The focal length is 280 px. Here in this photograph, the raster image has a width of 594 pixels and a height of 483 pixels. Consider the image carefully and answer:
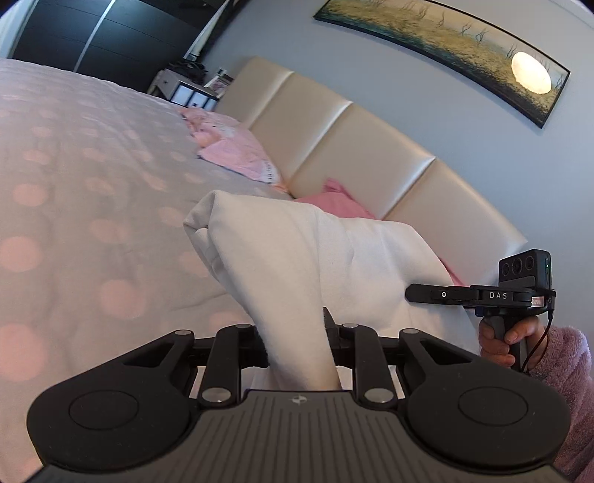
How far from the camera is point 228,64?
61.90 inches

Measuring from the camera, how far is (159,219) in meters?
0.483

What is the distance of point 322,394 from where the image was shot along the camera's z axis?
6.0cm

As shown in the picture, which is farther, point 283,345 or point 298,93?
point 298,93

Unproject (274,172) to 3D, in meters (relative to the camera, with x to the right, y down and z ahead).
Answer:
(-0.107, -0.302, 1.106)

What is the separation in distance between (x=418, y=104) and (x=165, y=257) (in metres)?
1.046

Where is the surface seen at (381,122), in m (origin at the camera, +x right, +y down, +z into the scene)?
(0.314, -0.478, 0.960)

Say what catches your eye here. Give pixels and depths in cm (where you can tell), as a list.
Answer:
- bed (75, 185): 37.0 cm
- white cloth (297, 252)

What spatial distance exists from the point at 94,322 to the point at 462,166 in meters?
1.086

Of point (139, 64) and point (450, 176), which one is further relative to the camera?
point (139, 64)

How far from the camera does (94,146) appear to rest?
0.500m

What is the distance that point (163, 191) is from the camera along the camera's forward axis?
56.5 centimetres

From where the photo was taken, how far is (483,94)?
77.3 cm

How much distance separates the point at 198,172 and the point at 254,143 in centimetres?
46.7

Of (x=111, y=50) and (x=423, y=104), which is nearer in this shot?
(x=423, y=104)

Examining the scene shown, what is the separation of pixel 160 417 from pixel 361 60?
4.637 ft

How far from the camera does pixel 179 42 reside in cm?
155.1

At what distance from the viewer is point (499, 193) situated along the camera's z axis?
30.09 inches
